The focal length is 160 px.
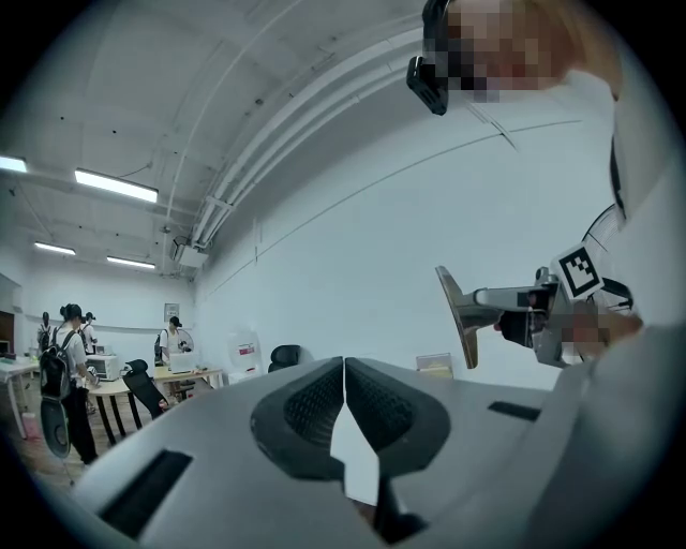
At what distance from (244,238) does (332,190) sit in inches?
63.05

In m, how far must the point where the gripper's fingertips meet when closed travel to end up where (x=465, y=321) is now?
0.210

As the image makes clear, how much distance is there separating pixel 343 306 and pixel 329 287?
0.173 metres

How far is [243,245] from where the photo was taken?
210.0 cm

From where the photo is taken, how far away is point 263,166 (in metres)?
1.290

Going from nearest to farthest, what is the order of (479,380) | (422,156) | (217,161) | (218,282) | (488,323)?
(488,323), (479,380), (422,156), (217,161), (218,282)

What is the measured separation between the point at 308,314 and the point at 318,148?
165.6 cm

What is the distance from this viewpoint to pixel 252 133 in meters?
1.498

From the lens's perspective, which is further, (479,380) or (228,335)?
(228,335)

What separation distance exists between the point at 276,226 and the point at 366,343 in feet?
4.822

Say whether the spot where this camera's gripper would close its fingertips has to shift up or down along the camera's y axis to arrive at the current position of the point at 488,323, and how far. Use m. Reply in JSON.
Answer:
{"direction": "down", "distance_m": 0.023}

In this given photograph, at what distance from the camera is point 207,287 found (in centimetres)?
322.4

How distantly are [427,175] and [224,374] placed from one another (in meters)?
3.775

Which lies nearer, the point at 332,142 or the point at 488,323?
the point at 488,323

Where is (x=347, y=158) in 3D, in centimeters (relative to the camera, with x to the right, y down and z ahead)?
(4.4, -98.9, 120.2)

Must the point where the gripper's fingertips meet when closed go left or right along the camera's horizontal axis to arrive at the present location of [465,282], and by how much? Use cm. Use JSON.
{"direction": "right", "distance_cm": 58.5}

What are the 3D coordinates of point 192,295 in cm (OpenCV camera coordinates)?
(-537.7, 75.2, 454.8)

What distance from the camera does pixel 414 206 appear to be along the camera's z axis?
2.820ft

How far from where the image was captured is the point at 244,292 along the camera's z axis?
1.911 meters

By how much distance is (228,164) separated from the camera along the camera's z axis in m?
1.794

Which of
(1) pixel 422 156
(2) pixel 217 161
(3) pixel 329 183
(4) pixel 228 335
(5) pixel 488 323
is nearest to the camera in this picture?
(5) pixel 488 323

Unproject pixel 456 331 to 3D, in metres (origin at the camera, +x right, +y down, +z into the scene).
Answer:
(0.546, 0.277, 0.664)

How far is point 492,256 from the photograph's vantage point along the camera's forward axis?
0.606m

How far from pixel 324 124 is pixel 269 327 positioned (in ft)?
7.657

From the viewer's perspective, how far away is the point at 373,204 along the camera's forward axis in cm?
101.6

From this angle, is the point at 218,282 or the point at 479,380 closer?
the point at 479,380

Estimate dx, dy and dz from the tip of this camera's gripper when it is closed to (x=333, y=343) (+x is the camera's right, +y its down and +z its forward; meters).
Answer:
(-0.068, 0.420, 0.944)
